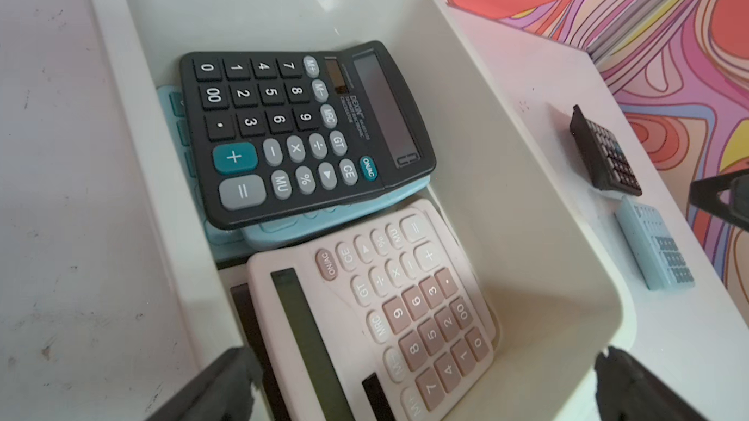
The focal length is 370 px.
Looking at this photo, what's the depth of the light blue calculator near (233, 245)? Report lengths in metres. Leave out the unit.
0.210
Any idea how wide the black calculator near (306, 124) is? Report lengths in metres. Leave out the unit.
0.151
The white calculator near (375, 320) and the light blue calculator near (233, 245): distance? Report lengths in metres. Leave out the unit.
0.091
